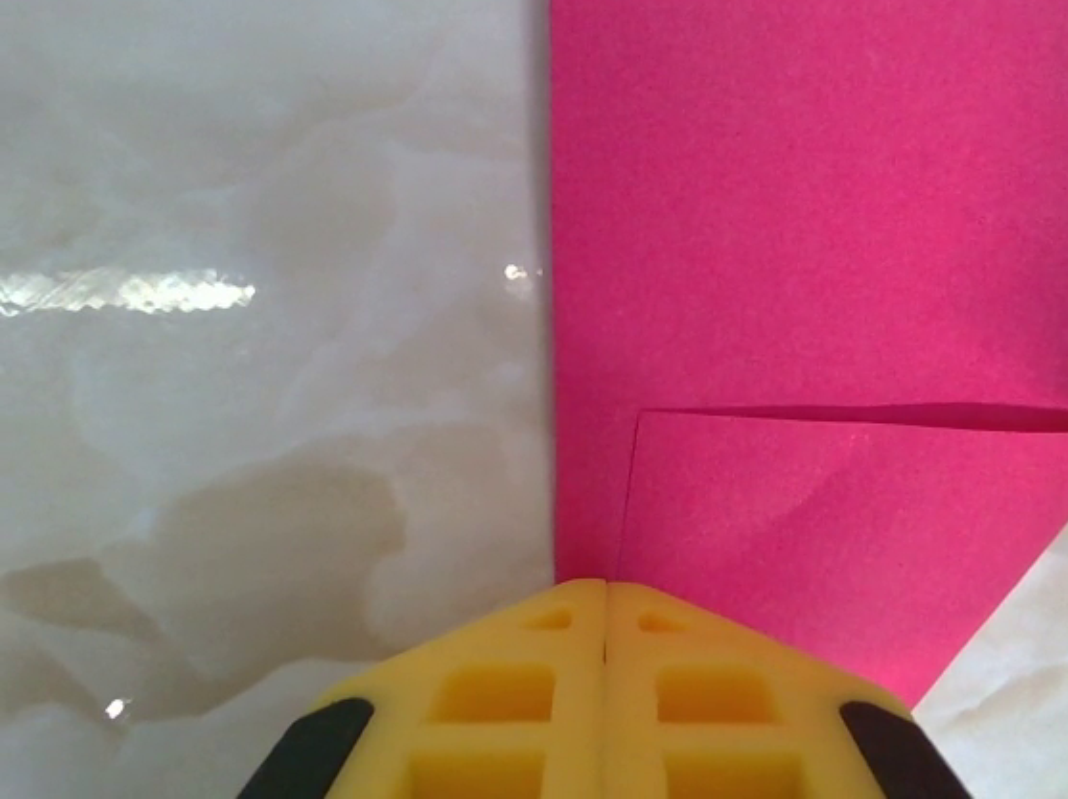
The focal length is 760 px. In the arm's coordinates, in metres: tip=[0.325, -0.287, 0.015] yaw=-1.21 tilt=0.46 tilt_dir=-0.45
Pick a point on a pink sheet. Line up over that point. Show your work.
Pink sheet: at (879, 148)
Going straight down, the gripper lands at: (603, 615)
Gap right in the image ≈ 0.035 m
Gap up in the image ≈ 0.058 m
Image right, in the arm's axes = (cos(yaw), sin(yaw)) = (cos(-1.21), sin(-1.21)) = (0.353, -0.936)
Image up, in the arm's axes = (-sin(yaw), cos(yaw)) = (0.936, 0.353)
Move = gap right × image right + gap up × image up = 0.035 × (0.353, -0.936) + 0.058 × (0.936, 0.353) = (0.067, -0.012) m
New position = tip + move = (0.325, -0.287) + (0.067, -0.012) = (0.392, -0.299) m
Length of the move = √(0.067² + (-0.012)²) = 0.068 m
Lined up before the move (within 0.02 m)? 0.068 ≥ 0.02, so no
